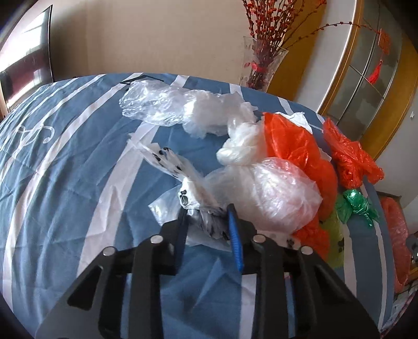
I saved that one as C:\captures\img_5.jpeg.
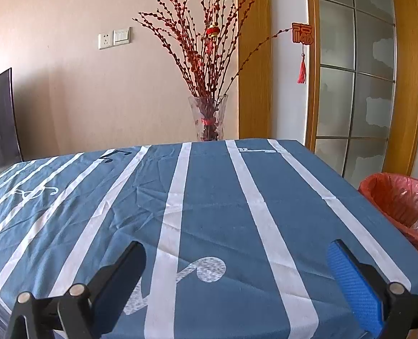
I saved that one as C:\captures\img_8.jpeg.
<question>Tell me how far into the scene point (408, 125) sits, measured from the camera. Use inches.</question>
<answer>Roughly 44.2 inches.</answer>
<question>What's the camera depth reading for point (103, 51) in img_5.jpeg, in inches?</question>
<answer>Roughly 21.7 inches.</answer>
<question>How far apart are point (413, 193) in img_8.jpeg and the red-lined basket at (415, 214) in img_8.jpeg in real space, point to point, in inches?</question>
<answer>Roughly 2.3 inches.</answer>
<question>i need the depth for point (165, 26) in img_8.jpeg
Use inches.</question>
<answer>Roughly 33.5 inches.</answer>
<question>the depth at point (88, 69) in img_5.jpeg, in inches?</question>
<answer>Roughly 24.2 inches.</answer>
